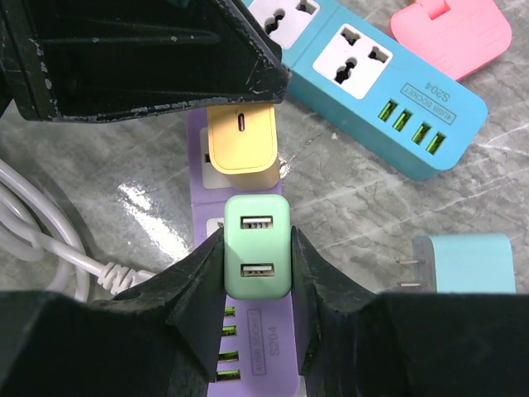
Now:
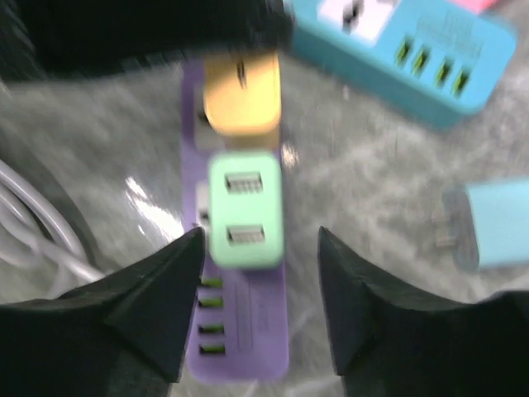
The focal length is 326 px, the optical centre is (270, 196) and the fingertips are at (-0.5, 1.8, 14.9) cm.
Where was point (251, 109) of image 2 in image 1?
[251, 154]
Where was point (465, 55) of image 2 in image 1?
[443, 117]
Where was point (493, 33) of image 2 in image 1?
[470, 99]
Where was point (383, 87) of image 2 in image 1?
[368, 136]
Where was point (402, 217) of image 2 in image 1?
[374, 255]
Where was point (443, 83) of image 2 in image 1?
[421, 139]
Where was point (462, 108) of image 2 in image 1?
[435, 164]
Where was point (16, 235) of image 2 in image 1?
[15, 229]
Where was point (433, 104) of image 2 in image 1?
[411, 157]
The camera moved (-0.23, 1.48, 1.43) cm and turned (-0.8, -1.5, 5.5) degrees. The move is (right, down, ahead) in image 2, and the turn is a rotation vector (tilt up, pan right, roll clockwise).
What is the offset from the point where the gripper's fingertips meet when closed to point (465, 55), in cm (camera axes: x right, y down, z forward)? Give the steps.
Match in image 1: (443, 117)
Lens distortion: small
Corrected for the turn = (443, 117) rotated by (0.8, 1.5, -5.5) degrees = (446, 94)
Shift in y = 94 − 55 = 39 px
Pixels from centre = 94 − 196 = -102 px
Depth = (focal length × move down − pixels from centre × move ahead) ÷ shift = (326 × 1.48 − (-102) × 1.43) ÷ 39 = (482.48 − (-145.86)) ÷ 39 = 628.34 ÷ 39 = 16.1 cm
Right of the camera ≈ 9.8 cm
Down from the camera ≈ -7.0 cm
Offset = (right, down, depth) − fingertips = (9.8, -7.0, 16.1) − (-0.5, 1.8, 14.9) = (10.3, -8.8, 1.2) cm
Between the fingers? no
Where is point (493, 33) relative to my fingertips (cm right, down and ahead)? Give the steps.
Match in image 1: (470, 99)
Lens distortion: small
Corrected for the turn = (470, 99) rotated by (0.8, 1.5, -5.5) degrees = (472, 73)
Shift in y = 73 − 33 = 40 px
Pixels from centre = 73 − 196 = -123 px
Depth = (focal length × move down − pixels from centre × move ahead) ÷ shift = (326 × 1.48 − (-123) × 1.43) ÷ 40 = (482.48 − (-175.89)) ÷ 40 = 658.37 ÷ 40 = 16.5 cm
Right of the camera ≈ 11.5 cm
Down from the camera ≈ -8.4 cm
Offset = (right, down, depth) − fingertips = (11.5, -8.4, 16.5) − (-0.5, 1.8, 14.9) = (12.0, -10.2, 1.6) cm
Between the fingers? no
